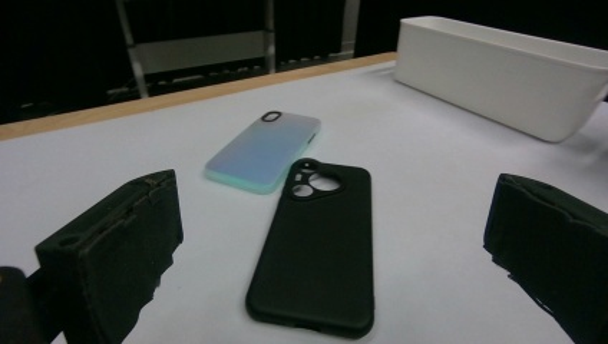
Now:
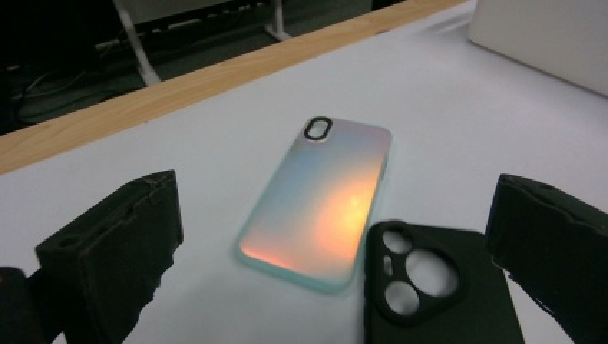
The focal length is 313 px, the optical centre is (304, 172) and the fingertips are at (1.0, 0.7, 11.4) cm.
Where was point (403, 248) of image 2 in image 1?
[310, 171]
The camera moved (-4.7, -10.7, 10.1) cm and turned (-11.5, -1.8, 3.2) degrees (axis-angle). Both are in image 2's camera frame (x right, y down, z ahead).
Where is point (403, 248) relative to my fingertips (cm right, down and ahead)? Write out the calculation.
Same point in image 1: (310, 171)
Lens distortion: small
Corrected for the turn = (310, 171) rotated by (11.5, 1.8, -3.2) degrees = (318, 107)
Parallax in y = 107 − 248 = -141 px
Pixels from centre = 107 − 172 = -65 px
Depth = (focal length × move down − pixels from centre × move ahead) / parallax = (313 × (-10.7) − (-65) × 10.1) / (-141) = (-3349.1 − (-656.5)) / (-141) = -2692.6 / (-141) = 19.1 cm
Right of the camera = (x − centre x) × depth / focal length = (403 − 304) × 19.1 / 313 = 6.0 cm
Down from the camera = (y − centre y) × depth / focal length = (248 − 172) × 19.1 / 313 = 4.6 cm
Offset = (right, down, depth) − fingertips = (6.0, 4.6, 19.1) − (1.0, 0.7, 11.4) = (5.0, 3.9, 7.7) cm
Would closing now pinch that exact spot? no
